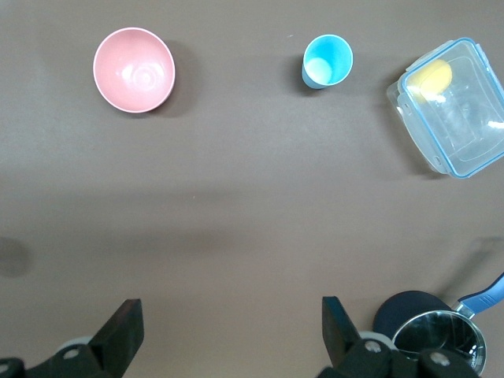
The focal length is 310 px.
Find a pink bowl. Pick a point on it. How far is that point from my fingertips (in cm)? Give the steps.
Where the fingertips would meet: pixel (233, 301), depth: about 16.4 cm
Pink bowl: pixel (134, 70), depth: about 52.6 cm
Ahead = object depth - fingertip depth = 52.6 - 16.4 = 36.2 cm
Right of the fingertips: about -19.7 cm
Down from the fingertips: about -26.8 cm
Distance = sqrt(ahead^2 + right^2 + down^2) = sqrt(36.2^2 + (-19.7)^2 + (-26.8)^2) = 49.2 cm
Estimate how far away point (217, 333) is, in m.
0.610
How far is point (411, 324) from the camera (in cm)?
53.6
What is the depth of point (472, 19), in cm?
52.9
